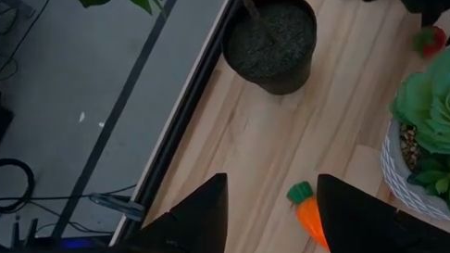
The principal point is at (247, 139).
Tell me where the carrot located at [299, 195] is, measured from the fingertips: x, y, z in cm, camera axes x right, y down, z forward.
(5.4, 5.0, 25.9)
